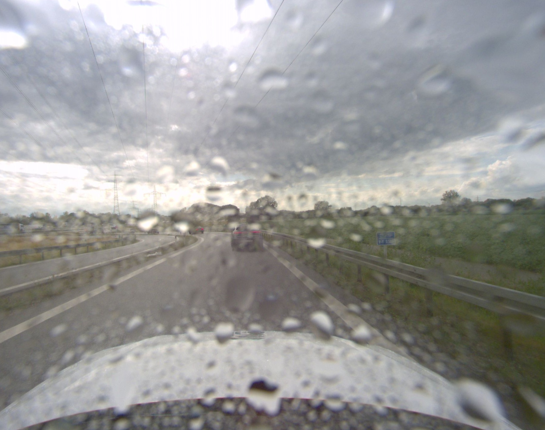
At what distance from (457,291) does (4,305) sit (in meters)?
7.76

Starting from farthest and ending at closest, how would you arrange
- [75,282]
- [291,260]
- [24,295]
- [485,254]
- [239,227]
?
[485,254] > [239,227] > [291,260] > [75,282] > [24,295]

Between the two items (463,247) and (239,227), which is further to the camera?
(463,247)

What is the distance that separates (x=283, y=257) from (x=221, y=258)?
8.53ft

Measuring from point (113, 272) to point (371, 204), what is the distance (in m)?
8.29

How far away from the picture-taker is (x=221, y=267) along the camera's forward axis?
963 cm

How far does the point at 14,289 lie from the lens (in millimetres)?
6927

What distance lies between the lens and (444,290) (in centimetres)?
433

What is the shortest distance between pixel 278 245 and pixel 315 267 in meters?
9.09

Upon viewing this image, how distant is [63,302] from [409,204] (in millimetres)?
8165

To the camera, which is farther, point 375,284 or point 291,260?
point 291,260

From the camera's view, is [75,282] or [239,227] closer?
[75,282]

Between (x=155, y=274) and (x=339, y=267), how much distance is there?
5531mm

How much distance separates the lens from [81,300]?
542cm

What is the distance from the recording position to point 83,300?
212 inches

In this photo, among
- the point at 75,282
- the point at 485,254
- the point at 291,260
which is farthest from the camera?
the point at 485,254

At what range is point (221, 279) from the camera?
303 inches

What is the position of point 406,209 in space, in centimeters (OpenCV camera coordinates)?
(333, -13, 786)

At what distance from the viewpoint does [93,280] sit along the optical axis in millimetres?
7836

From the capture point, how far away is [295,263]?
35.3ft

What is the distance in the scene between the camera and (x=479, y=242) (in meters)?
28.4

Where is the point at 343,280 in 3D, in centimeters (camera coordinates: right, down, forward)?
(178, 167, 771)

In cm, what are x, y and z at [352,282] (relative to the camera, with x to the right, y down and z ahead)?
(193, 165, 742)
